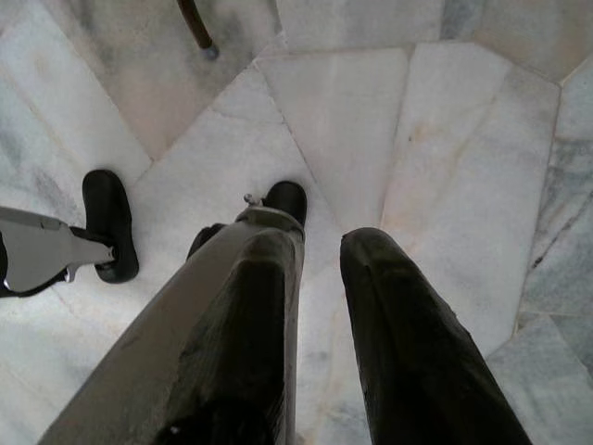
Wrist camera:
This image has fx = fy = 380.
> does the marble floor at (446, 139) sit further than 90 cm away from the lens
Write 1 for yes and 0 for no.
0
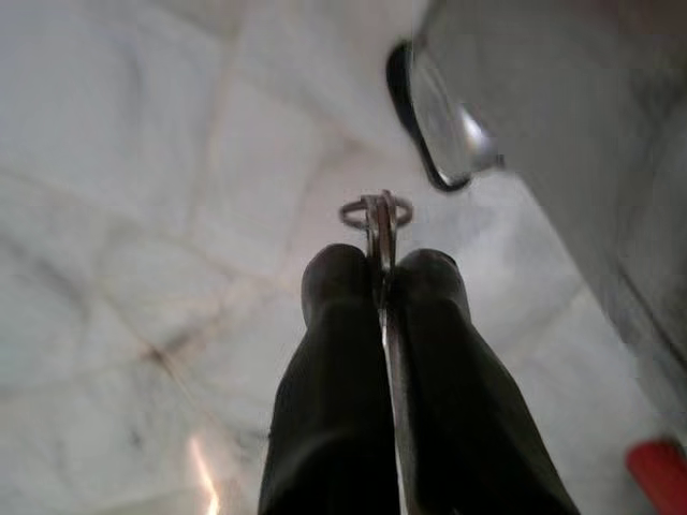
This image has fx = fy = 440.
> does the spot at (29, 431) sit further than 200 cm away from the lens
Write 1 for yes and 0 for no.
0
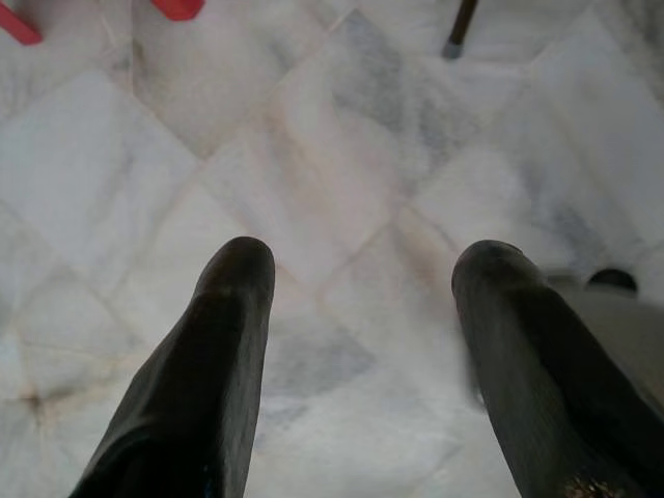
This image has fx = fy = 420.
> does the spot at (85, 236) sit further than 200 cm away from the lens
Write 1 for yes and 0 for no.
0
